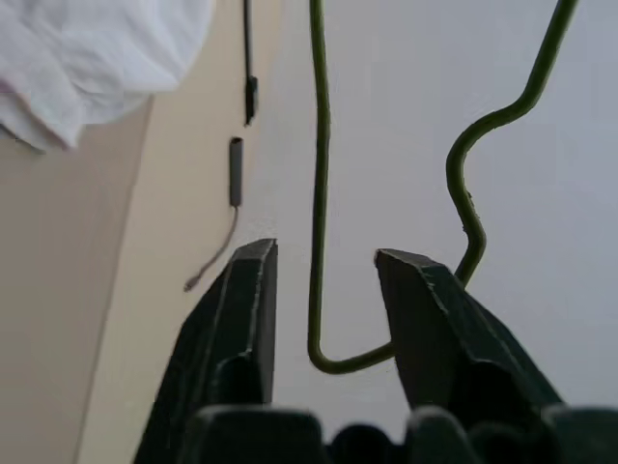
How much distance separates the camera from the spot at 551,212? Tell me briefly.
Estimated at 57.0 centimetres.
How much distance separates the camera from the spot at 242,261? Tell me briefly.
Estimated at 7.8 centimetres.
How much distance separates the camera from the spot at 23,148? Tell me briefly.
Estimated at 20.7 centimetres.
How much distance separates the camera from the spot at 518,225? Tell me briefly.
Estimated at 57.8 centimetres.
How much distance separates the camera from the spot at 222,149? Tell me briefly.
Estimated at 50.8 centimetres.
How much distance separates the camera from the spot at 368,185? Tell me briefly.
Estimated at 62.5 centimetres.
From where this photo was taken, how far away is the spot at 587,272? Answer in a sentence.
I'd say 55.3 centimetres.
